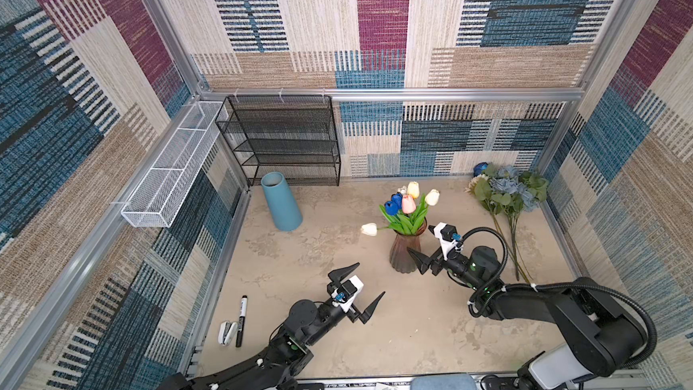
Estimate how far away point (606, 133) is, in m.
0.894
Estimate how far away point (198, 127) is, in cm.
91.5
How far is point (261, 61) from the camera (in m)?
0.891
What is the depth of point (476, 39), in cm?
86.7
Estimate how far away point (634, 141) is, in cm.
79.4
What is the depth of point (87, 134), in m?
0.591
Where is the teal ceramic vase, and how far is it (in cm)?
(287, 215), 105.0 cm
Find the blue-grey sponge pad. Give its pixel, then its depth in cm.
(430, 388), 73.5 cm
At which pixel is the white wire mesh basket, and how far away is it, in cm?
(157, 199), 71.6 cm
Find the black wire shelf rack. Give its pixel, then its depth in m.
(295, 138), 1.121 m
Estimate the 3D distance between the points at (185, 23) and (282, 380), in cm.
92.1
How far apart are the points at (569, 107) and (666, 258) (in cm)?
56.0
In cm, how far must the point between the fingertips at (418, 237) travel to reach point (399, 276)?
18.1
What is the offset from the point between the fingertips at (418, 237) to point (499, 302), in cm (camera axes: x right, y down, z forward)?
15.2, 12.4, -18.9
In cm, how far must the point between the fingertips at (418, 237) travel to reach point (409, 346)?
30.2
